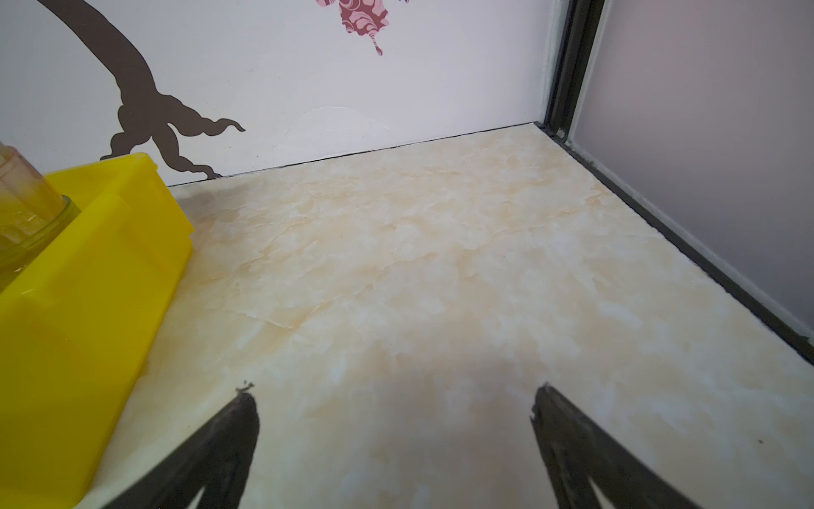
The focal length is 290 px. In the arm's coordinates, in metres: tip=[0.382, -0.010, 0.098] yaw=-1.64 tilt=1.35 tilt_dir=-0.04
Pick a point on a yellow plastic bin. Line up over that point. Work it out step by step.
Yellow plastic bin: pixel (83, 306)
Going straight down, the gripper lands at: (414, 481)
Error right in the image ~ -0.189 m
Error up in the image ~ 0.071 m
Image right, in the arm's axes = (cos(yaw), sin(yaw)) = (cos(-1.64), sin(-1.64)) = (-0.069, -0.998)
Image up, in the arm's axes = (-sin(yaw), cos(yaw)) = (0.998, -0.069)
Move = error right * image right + error up * image up = -0.189 * (-0.069, -0.998) + 0.071 * (0.998, -0.069) = (0.084, 0.184) m
Target = tip + move = (0.382, -0.010) + (0.084, 0.184) = (0.466, 0.174) m
Length of the move = sqrt(0.084**2 + 0.184**2) = 0.202 m
Lined up already (within 0.02 m)? 0.202 >= 0.02, so no
